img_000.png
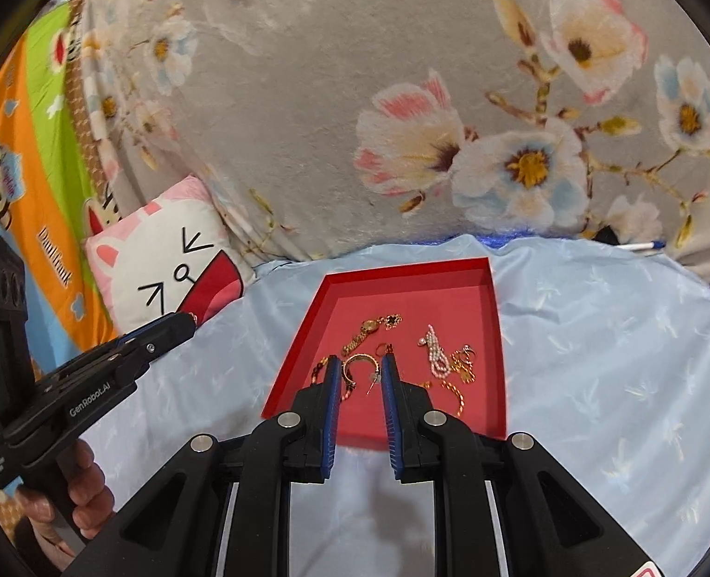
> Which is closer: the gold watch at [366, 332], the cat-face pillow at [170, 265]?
gold watch
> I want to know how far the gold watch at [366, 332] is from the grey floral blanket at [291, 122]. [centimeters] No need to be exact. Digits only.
34
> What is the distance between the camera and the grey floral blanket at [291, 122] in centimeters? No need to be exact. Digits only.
39
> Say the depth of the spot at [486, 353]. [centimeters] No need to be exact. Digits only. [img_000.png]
29
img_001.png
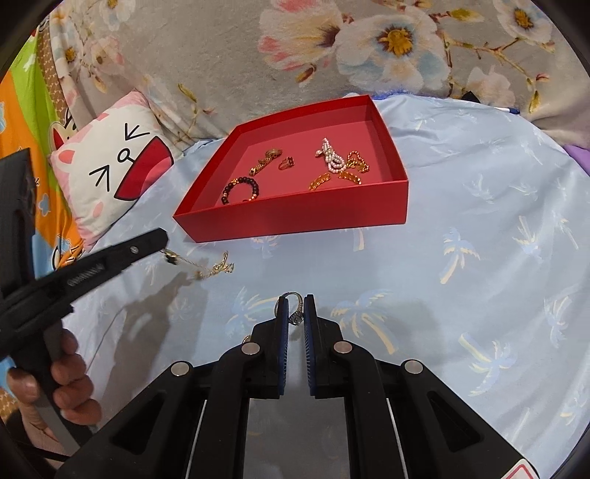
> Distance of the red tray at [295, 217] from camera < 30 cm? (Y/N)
Y
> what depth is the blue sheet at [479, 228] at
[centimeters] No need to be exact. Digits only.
16
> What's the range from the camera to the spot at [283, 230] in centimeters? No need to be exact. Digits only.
22
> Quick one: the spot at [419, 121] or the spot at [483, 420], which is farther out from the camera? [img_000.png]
spot at [419, 121]
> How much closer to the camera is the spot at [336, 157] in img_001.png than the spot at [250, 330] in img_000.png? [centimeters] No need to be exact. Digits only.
20
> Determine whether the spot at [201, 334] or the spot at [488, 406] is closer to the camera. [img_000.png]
spot at [488, 406]
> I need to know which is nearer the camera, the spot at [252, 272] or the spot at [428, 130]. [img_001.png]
spot at [252, 272]
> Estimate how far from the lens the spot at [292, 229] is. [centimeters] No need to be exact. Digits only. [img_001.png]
22
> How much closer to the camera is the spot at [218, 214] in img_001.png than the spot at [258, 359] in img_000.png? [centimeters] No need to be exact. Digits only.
20
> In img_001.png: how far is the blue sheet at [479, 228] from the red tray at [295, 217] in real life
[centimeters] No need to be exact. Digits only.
17
